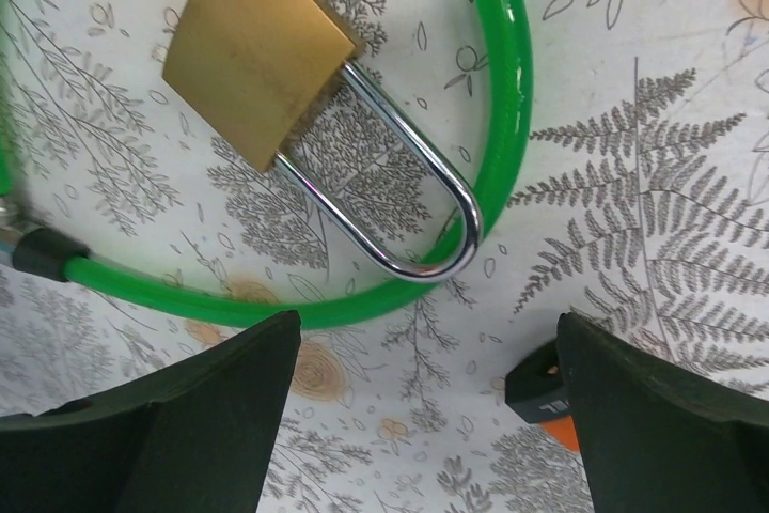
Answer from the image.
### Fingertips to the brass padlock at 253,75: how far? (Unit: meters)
about 0.092 meters

